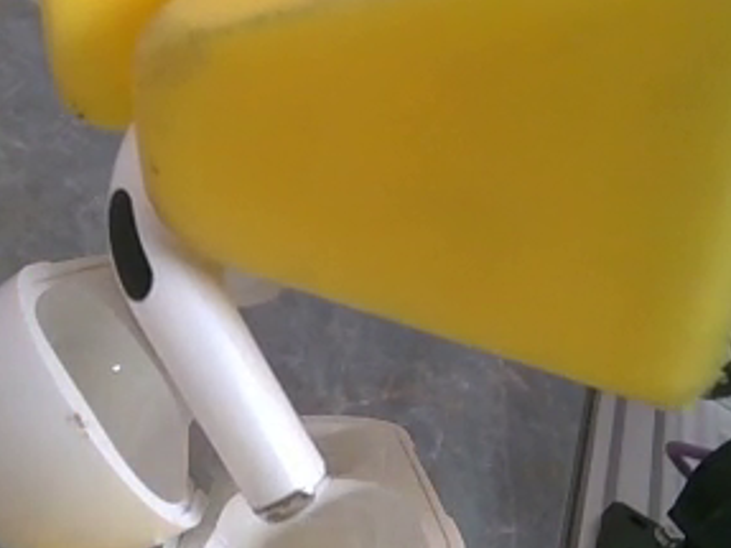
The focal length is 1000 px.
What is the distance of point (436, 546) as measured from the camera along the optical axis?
0.069 m

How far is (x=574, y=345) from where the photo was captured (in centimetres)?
6.2

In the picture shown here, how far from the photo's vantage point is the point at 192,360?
0.068 m

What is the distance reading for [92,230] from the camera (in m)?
0.538

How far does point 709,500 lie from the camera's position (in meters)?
0.404

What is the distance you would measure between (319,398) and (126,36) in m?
0.457

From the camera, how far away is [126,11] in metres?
0.070

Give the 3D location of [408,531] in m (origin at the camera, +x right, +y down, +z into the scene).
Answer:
(0.003, 0.019, 0.072)

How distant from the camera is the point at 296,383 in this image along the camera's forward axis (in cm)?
52.0

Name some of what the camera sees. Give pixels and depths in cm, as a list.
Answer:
- small white bent-stem plastic earbud (212, 345): 6.8 cm

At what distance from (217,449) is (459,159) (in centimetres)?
2.8

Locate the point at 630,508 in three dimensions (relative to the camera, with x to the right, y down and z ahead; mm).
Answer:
(152, 135, 579)

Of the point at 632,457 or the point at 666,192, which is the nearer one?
the point at 666,192

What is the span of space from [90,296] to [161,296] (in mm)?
13

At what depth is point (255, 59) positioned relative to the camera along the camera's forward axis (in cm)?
5.6

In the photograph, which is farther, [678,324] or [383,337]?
[383,337]

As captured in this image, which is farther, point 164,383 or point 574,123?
point 164,383
